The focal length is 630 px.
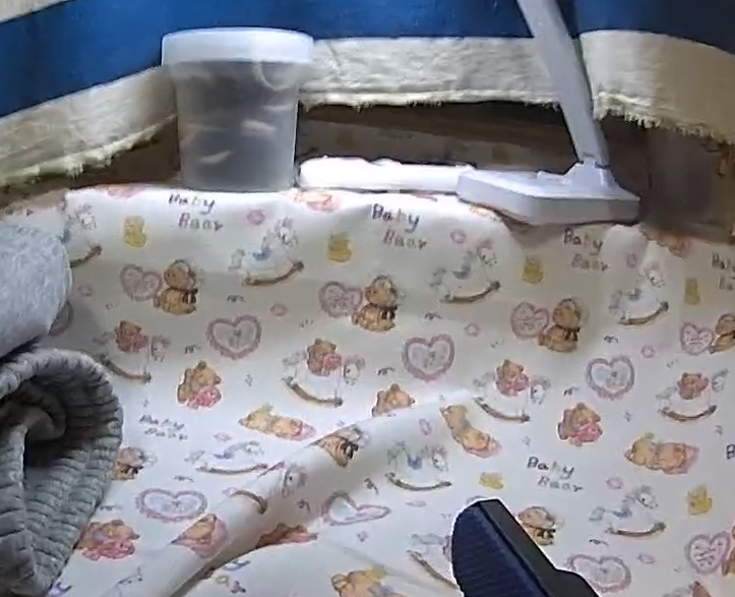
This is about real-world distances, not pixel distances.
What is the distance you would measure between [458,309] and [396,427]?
0.336 ft

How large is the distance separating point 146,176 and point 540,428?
1.051ft

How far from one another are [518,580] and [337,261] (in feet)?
1.068

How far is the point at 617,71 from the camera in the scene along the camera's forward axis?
35.0cm

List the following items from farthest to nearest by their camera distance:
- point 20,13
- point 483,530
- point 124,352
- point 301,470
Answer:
point 124,352
point 20,13
point 301,470
point 483,530

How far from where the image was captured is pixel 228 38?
0.372m

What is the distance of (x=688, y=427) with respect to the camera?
1.184ft

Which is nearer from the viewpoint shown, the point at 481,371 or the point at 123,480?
the point at 123,480

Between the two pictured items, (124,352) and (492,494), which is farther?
(124,352)

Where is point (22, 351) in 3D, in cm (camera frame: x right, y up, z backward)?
(-14.8, -2.3, -24.1)

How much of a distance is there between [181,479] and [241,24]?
1.047 feet

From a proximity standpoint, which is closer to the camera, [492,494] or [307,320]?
[492,494]

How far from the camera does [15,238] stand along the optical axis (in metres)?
0.266

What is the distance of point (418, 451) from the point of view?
1.190 ft

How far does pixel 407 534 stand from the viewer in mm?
291

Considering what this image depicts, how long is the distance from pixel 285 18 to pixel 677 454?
0.395m

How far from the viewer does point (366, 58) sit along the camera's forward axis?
418 mm

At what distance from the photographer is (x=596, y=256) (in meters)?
0.416

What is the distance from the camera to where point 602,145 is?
0.438 meters

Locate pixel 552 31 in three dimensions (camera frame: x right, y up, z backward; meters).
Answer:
(0.137, 0.179, -0.392)

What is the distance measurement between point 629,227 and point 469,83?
0.504ft

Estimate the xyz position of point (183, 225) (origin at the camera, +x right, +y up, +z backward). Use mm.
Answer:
(-117, 48, -387)

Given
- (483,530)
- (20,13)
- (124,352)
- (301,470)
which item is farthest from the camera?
(124,352)
